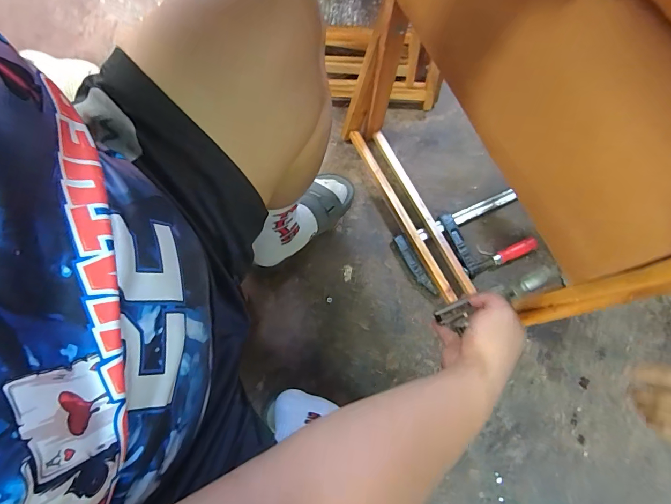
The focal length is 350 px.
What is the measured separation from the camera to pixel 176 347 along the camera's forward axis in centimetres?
25.8

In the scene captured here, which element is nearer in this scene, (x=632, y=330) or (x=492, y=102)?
(x=492, y=102)

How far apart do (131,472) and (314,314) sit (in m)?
0.537

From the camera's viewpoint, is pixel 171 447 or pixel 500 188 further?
pixel 500 188

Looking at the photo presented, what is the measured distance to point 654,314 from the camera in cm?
76.2

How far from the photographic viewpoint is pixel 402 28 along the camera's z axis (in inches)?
22.25

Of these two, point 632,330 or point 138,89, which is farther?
point 632,330

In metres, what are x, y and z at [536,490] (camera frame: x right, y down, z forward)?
(0.381, 0.452, 0.670)

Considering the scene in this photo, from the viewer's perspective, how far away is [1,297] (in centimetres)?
17.0

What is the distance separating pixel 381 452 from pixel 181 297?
0.208 metres

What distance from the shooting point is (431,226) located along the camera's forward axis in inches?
30.60

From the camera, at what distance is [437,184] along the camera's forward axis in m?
0.841

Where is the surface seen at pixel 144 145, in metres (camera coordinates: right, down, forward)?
(-0.178, -0.100, 0.329)

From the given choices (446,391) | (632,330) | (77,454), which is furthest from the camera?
(632,330)

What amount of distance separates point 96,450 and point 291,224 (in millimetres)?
489

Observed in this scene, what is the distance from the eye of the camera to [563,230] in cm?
38.5

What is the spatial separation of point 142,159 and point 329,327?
0.508 metres

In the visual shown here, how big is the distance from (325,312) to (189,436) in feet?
1.563

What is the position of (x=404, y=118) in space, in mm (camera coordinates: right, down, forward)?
(175, -336, 890)

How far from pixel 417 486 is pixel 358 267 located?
0.524 meters

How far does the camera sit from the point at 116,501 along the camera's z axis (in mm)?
216

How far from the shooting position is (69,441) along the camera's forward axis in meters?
0.161

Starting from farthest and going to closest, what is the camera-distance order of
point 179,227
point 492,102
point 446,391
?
point 492,102, point 446,391, point 179,227
